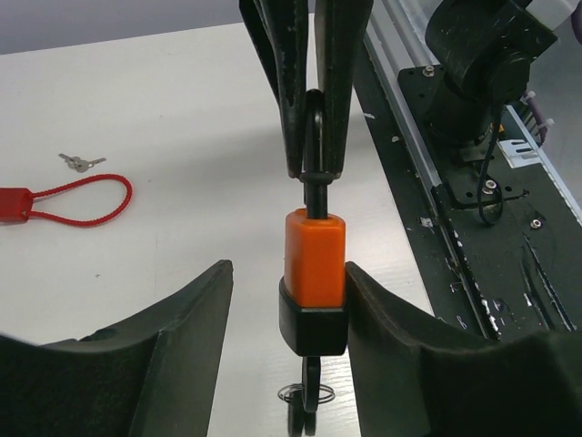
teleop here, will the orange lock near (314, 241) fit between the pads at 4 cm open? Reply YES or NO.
YES
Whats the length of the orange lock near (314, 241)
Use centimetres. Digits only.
2.7
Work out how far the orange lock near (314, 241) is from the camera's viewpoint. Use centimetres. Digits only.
10.6
